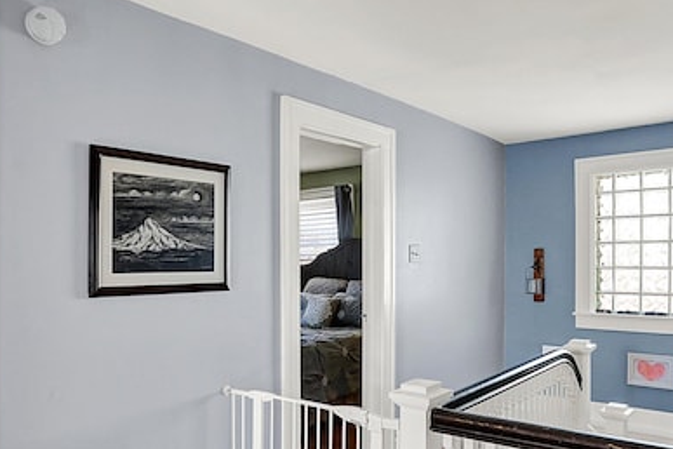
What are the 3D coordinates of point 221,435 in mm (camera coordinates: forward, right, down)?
(2763, -533, 984)

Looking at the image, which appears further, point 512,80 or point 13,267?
point 512,80

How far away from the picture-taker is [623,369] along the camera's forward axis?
15.1 ft

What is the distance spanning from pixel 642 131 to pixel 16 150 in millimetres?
4253

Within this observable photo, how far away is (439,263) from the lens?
14.5 feet

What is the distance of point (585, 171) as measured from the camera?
4.93 meters

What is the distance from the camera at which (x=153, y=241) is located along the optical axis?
8.33ft

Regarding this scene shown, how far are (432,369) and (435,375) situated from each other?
82mm

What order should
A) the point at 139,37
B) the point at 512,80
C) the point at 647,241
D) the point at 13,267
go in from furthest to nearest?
the point at 647,241, the point at 512,80, the point at 139,37, the point at 13,267

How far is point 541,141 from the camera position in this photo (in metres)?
5.16

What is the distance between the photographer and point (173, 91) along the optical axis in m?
2.67

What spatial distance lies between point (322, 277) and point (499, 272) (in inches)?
74.3

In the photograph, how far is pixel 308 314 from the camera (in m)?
5.35

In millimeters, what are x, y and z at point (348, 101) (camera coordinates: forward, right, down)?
(3603, 72, -704)

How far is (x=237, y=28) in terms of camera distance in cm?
281

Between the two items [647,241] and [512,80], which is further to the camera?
[647,241]

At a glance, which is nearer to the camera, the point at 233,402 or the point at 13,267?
the point at 13,267

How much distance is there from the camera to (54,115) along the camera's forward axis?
2262 millimetres

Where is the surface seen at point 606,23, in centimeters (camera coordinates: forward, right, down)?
(275, 119, -88)

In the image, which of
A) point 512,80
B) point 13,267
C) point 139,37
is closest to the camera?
point 13,267

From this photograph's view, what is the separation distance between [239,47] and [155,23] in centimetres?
45

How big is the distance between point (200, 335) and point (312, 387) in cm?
174

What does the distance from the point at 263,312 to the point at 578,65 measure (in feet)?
6.89
